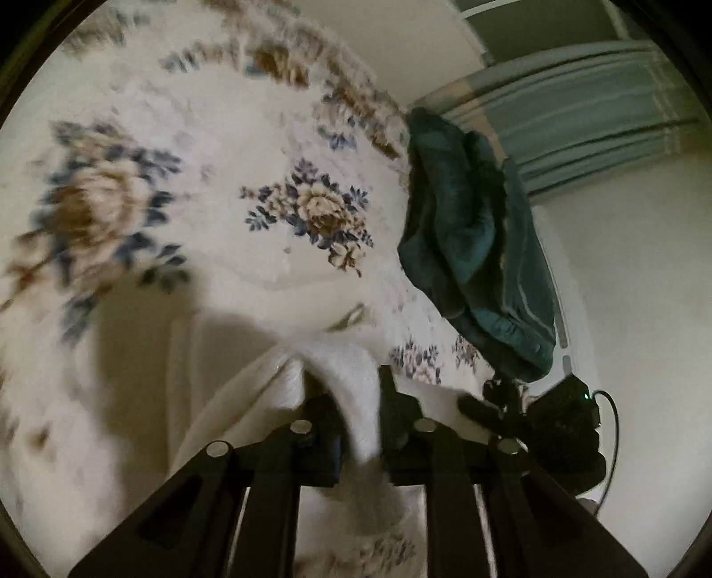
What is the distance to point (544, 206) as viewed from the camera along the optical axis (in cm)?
133.9

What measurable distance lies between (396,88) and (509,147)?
0.694m

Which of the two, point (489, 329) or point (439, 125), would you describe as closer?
point (489, 329)

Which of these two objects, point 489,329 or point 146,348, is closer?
point 146,348

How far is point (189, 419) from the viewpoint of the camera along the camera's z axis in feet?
0.601

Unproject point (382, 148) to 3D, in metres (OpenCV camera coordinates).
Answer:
(0.060, -0.384, 0.623)

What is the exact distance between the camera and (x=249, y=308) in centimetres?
26.4

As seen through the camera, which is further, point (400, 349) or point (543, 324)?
point (543, 324)

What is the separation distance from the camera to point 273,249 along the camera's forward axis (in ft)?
1.008

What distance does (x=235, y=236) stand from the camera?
269 millimetres

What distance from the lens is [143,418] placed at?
151 millimetres

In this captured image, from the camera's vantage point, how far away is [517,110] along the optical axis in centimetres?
95.8

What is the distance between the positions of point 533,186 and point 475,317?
127.7cm

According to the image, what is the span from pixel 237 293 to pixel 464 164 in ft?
2.191

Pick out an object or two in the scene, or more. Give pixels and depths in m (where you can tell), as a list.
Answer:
- floral bedspread (222, 147): 0.272 m
- white ribbed garment (351, 378)
- cable (616, 437)
- dark teal garment (476, 240): 0.489 m

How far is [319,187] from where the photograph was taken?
402 millimetres

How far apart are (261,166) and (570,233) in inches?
62.19

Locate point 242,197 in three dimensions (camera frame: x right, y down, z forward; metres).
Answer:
(-0.139, -0.120, 0.287)
